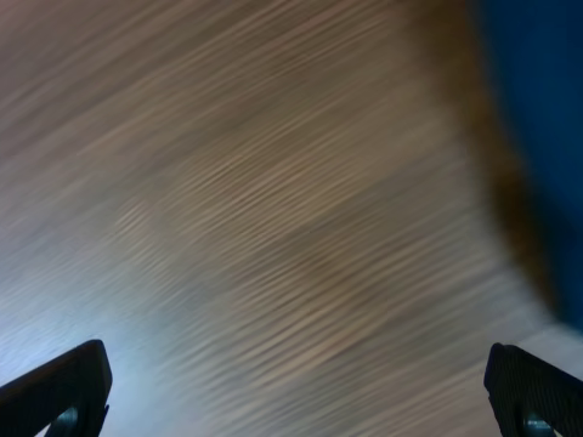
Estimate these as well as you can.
distance camera to the spot at x=300, y=120:
6.5 in
distance camera to the spot at x=301, y=183:
6.4 in
dist the spot at x=558, y=198 to the spot at x=357, y=368:
4.0 in
distance from the spot at x=216, y=262 to the spot at x=23, y=130:
4.2 in
viewer distance to the spot at x=357, y=368:
6.2 in
